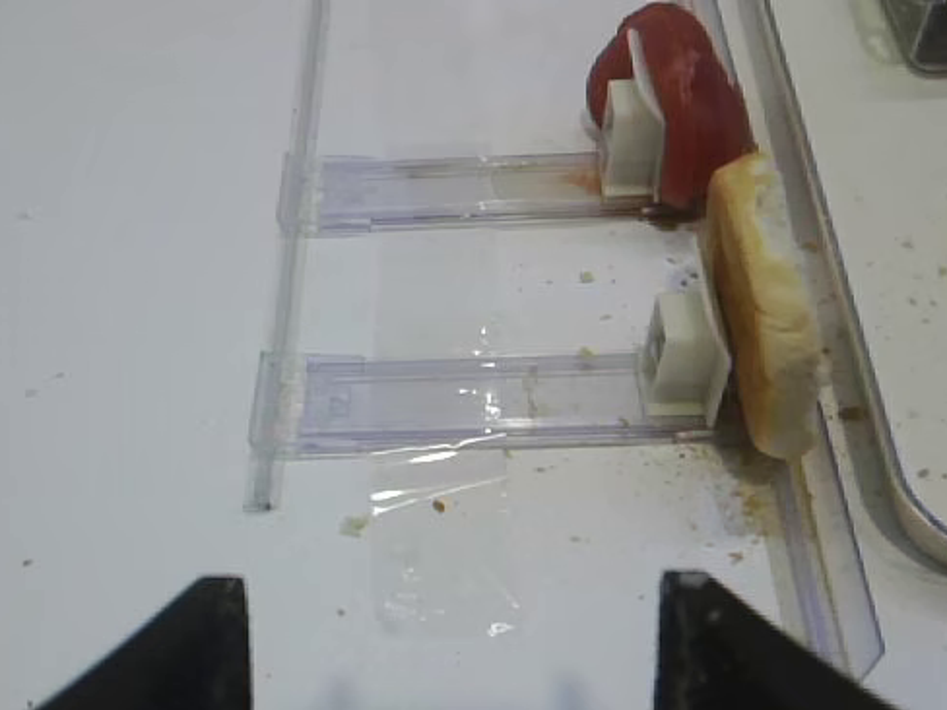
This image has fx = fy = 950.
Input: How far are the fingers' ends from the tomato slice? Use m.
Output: approx 0.264 m
